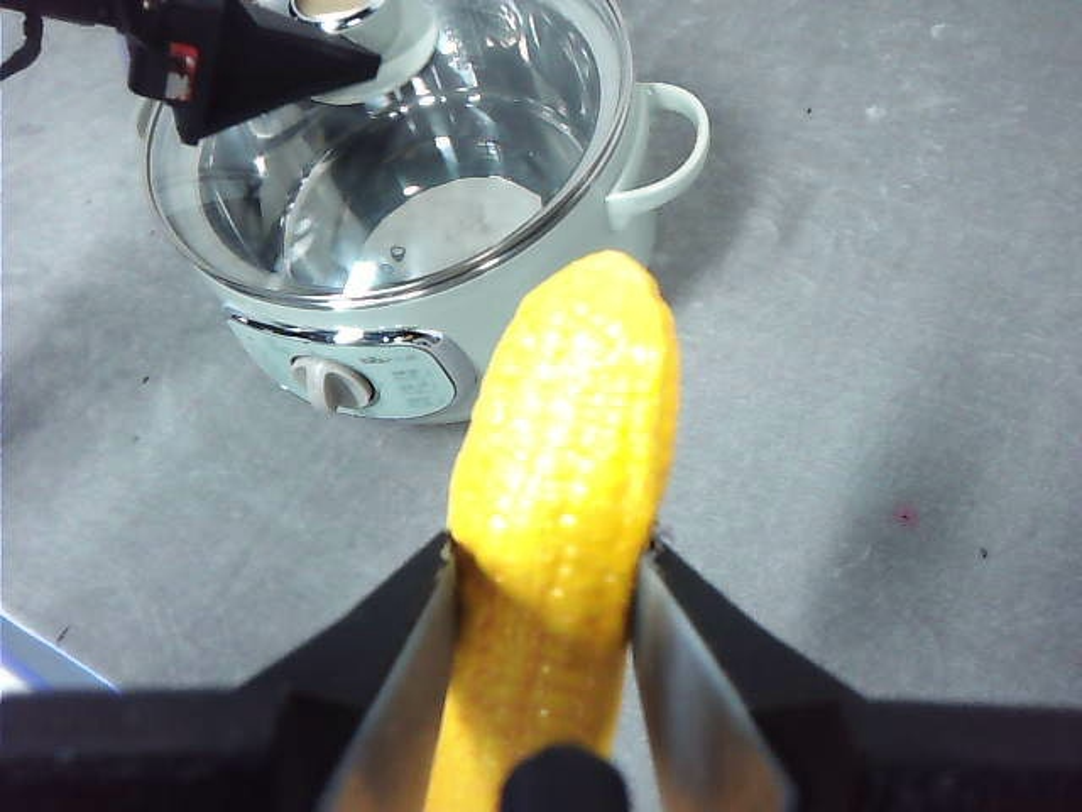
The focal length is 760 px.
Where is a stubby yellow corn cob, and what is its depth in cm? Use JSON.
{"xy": [562, 469], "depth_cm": 11.3}
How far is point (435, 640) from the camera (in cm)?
10.7
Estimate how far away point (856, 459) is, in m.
0.391
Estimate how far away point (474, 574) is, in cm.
12.0
